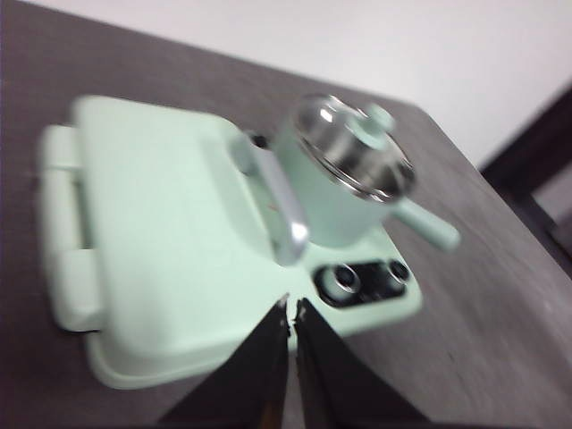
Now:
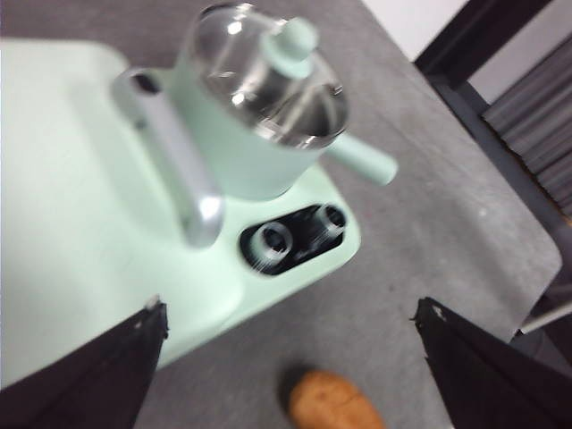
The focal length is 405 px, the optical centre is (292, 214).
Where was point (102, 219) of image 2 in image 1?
[218, 231]
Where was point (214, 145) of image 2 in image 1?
[303, 193]
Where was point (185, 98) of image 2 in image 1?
[285, 157]
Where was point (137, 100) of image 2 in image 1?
[253, 151]
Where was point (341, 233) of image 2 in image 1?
[404, 287]
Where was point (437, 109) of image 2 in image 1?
[499, 207]
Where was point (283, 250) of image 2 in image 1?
[351, 289]
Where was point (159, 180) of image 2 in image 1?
[260, 213]
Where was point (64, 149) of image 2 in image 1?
[197, 181]
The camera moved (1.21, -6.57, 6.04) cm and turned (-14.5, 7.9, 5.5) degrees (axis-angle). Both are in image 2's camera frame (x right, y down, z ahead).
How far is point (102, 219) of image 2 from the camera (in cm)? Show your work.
Match in image 1: (218, 231)
Lens distortion: small
With the camera's turn undone = (218, 231) rotated by (14.5, -7.9, -5.5) degrees = (153, 136)
Parallax in y = 136 - 219 = -83 px
Pixels from centre = 136 - 214 = -78 px
Depth = (focal length × move down - pixels from centre × move ahead) / parallax = (405 × (-6.57) - (-78) × 6.04) / (-83) = (-2660.85 - (-471.12)) / (-83) = -2189.73 / (-83) = 26.4 cm
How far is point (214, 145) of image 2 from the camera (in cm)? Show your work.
Match in image 1: (303, 193)
Lens distortion: small
With the camera's turn undone = (303, 193) rotated by (14.5, -7.9, -5.5) degrees = (239, 88)
Parallax in y = 88 - 145 = -57 px
Pixels from centre = 88 - 214 = -126 px
Depth = (focal length × move down - pixels from centre × move ahead) / parallax = (405 × (-6.57) - (-126) × 6.04) / (-57) = (-2660.85 - (-761.04)) / (-57) = -1899.81 / (-57) = 33.3 cm
